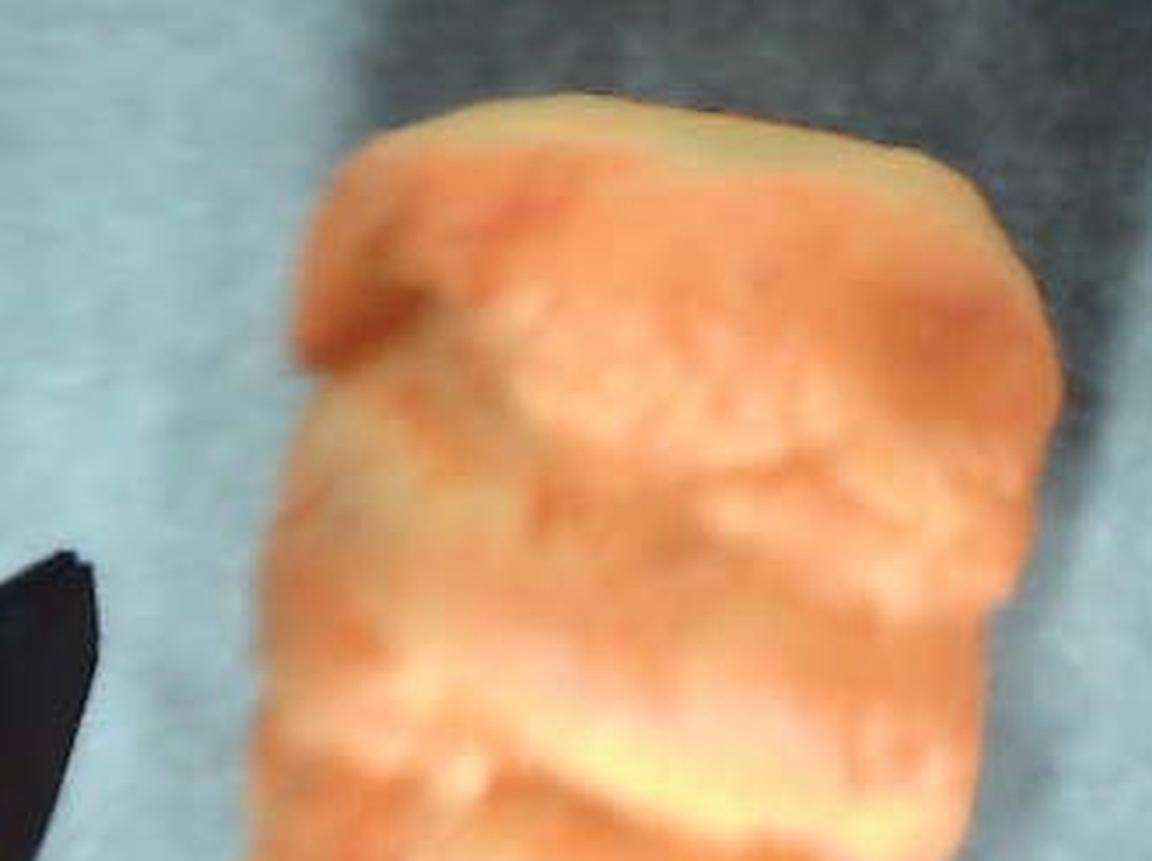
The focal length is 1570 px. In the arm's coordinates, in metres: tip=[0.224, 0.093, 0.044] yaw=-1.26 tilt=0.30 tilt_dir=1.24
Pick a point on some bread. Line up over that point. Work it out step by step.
Bread: at (649, 579)
Where the gripper would land: (653, 598)
Offset right in the image ≈ 0.004 m
Offset up in the image ≈ 0.009 m
Image right, in the arm's axes = (cos(yaw), sin(yaw)) = (cos(-1.26), sin(-1.26)) = (0.306, -0.952)
Image up, in the arm's axes = (-sin(yaw), cos(yaw)) = (0.952, 0.306)
Move = offset right × image right + offset up × image up = 0.004 × (0.306, -0.952) + 0.009 × (0.952, 0.306) = (0.010, -0.001) m
Target = tip + move = (0.224, 0.093) + (0.010, -0.001) = (0.234, 0.092) m
Length of the move = √(0.010² + (-0.001)²) = 0.010 m
Lined up before moving (within 0.02 m)? 0.010 < 0.02, so yes
